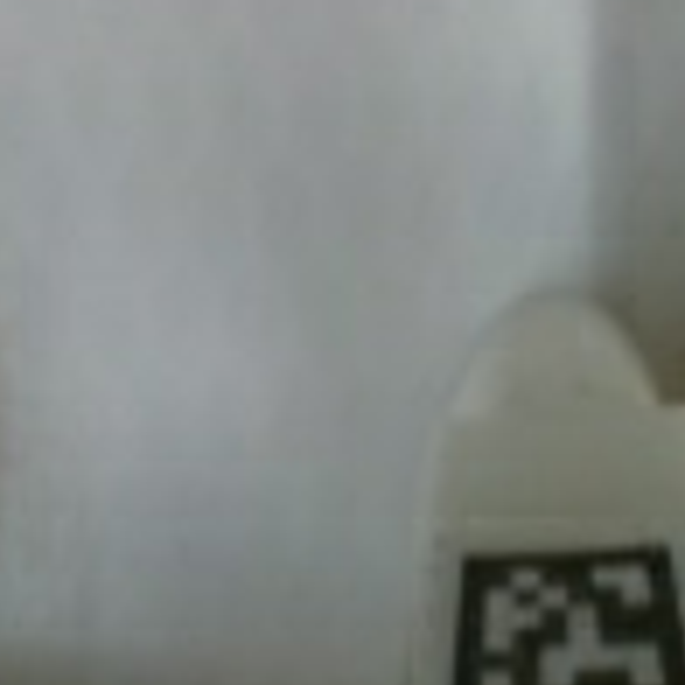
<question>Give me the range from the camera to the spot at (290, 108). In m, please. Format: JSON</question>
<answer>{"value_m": 0.153}</answer>
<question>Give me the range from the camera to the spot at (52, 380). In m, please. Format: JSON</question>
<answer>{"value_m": 0.163}</answer>
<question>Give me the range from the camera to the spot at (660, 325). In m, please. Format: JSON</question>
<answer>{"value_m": 0.149}</answer>
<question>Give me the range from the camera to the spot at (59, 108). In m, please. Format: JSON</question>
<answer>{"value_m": 0.157}</answer>
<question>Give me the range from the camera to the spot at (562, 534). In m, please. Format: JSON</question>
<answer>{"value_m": 0.106}</answer>
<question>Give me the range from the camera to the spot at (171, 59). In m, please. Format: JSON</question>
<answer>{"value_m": 0.154}</answer>
